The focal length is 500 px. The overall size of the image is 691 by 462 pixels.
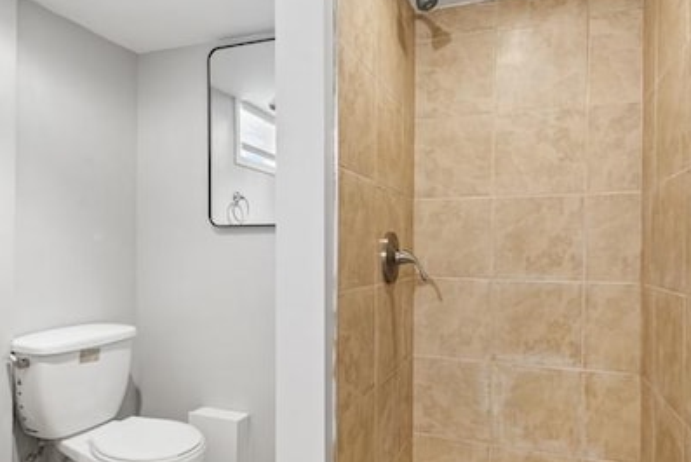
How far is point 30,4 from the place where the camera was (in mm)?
2041

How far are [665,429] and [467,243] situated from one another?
816 millimetres

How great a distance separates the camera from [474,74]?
185 cm

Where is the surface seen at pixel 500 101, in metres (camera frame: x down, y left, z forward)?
(-0.46, -0.55, 1.81)

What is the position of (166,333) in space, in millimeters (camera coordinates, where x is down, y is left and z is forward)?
(505, 875, 2424)

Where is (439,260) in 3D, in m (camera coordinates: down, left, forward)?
(0.11, -0.35, 1.86)

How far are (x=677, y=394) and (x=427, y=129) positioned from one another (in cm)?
115

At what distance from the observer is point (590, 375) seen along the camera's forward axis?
5.56ft

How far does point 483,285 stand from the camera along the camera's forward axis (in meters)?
1.81

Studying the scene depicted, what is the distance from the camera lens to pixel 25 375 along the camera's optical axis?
183 centimetres

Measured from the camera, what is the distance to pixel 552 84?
1.76m

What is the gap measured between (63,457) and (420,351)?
160 cm

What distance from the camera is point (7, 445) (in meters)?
1.86

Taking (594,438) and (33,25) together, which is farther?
(33,25)

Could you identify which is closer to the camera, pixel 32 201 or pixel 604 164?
pixel 604 164

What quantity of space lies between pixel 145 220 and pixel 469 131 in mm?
1630

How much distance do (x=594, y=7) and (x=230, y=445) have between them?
221 centimetres

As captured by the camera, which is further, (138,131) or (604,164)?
(138,131)

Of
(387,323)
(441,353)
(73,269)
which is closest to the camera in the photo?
(387,323)

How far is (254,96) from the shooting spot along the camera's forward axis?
2.31m

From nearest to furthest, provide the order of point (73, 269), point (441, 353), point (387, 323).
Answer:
1. point (387, 323)
2. point (441, 353)
3. point (73, 269)

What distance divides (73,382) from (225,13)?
5.27ft

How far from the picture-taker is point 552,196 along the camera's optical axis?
1748 millimetres
